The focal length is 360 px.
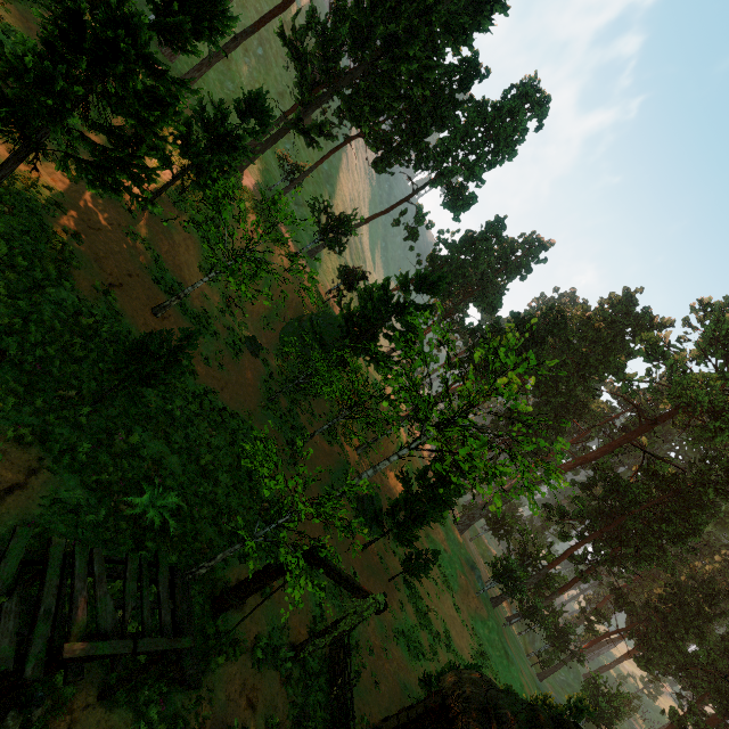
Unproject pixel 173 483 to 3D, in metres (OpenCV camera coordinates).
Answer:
(-5.82, 3.63, 11.12)

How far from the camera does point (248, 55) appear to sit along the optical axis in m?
47.4

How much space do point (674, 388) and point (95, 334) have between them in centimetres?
4836

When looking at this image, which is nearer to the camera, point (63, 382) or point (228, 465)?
point (63, 382)

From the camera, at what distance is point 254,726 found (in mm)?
9469

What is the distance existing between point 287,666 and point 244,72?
58.3m

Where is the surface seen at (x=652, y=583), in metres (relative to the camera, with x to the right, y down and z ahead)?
(46.53, 35.47, 58.97)

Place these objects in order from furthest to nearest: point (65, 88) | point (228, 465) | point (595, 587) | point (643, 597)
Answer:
point (595, 587), point (643, 597), point (228, 465), point (65, 88)

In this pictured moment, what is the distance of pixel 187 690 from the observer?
27.4ft

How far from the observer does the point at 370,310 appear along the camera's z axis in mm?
27016

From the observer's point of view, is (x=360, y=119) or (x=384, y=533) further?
(x=360, y=119)

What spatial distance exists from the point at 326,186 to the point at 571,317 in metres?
43.8

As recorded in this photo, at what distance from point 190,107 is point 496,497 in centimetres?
2237

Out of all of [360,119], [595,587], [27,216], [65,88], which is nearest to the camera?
[65,88]

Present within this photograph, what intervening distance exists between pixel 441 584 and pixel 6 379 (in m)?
33.3

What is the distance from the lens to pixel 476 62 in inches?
1346

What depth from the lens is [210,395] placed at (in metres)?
16.7

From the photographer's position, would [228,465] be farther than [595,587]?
No

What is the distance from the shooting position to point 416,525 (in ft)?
68.1

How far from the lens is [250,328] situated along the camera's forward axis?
90.2ft

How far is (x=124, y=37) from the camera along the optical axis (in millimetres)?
7754

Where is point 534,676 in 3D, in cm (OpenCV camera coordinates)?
(1913, 3499, 4094)

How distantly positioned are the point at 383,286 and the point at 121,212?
15433 mm
